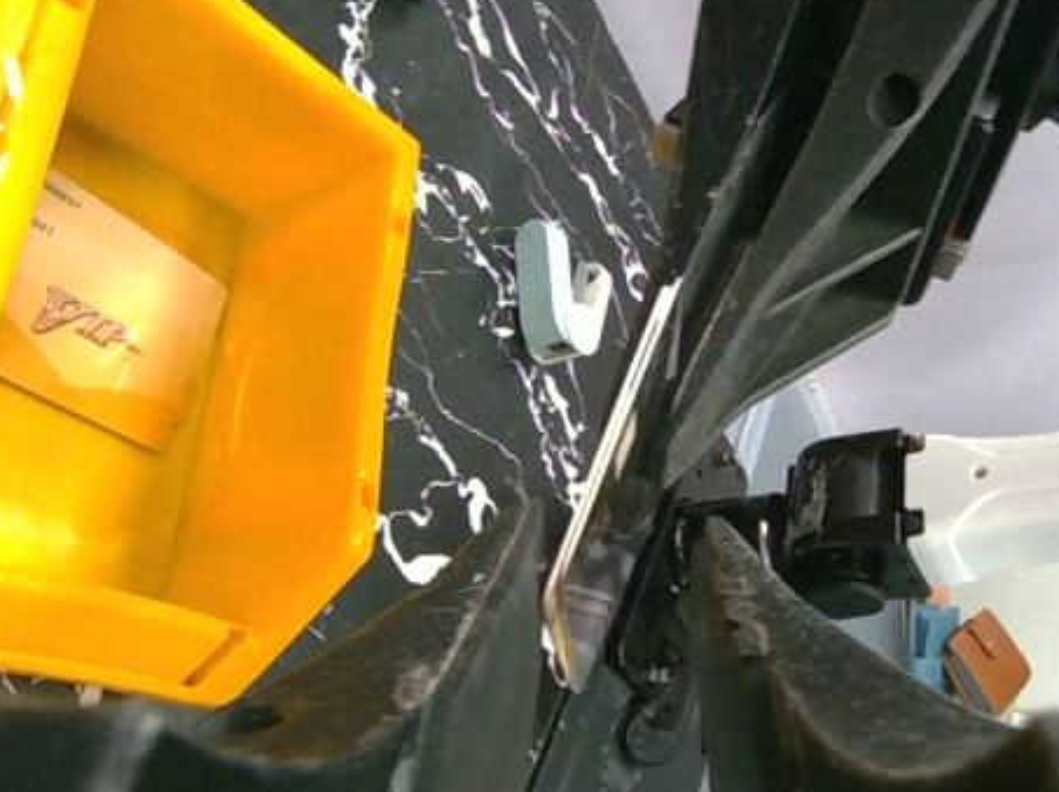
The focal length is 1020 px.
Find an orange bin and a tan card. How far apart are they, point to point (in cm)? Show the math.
Orange bin: pixel (50, 547), depth: about 28.0 cm
Tan card: pixel (111, 307), depth: about 30.6 cm
Offset in the image plane: about 7.0 cm
Depth offset = 30.6 - 28.0 = 2.6 cm
Straight-line distance = sqrt(offset in the image plane^2 + depth offset^2) = sqrt(7.0^2 + 2.6^2) = 7.5 cm
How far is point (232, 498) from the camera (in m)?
0.308
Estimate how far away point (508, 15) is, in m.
0.543
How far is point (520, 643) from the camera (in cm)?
11.4
